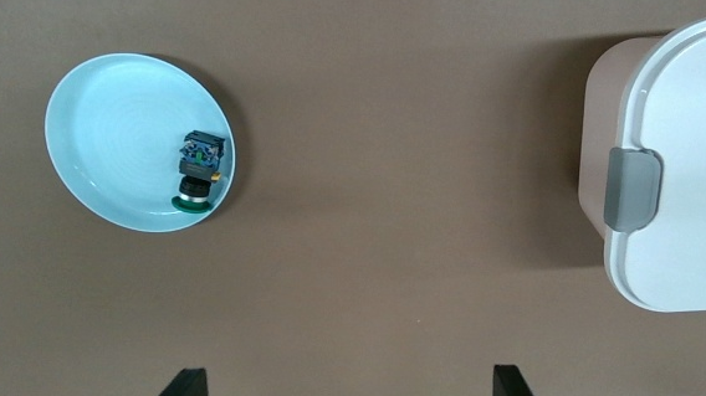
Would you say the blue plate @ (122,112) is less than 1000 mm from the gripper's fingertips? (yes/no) Yes.
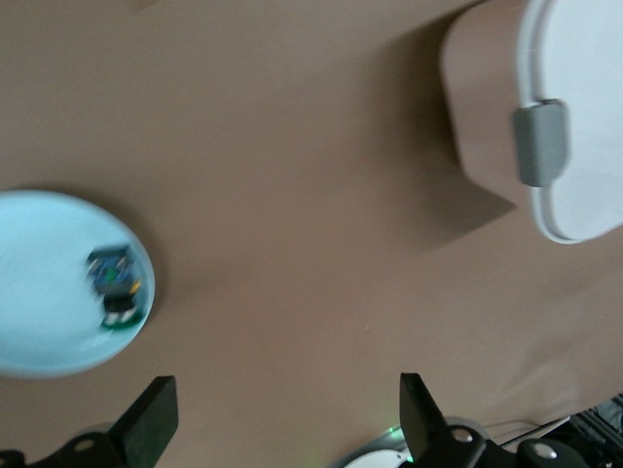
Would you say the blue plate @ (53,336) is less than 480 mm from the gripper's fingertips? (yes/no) Yes.
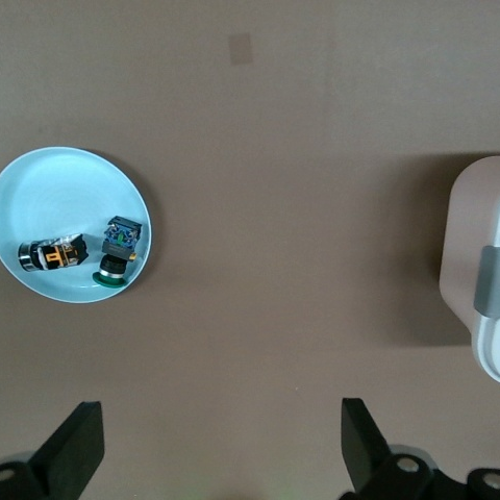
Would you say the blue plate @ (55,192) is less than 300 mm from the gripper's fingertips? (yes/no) No.
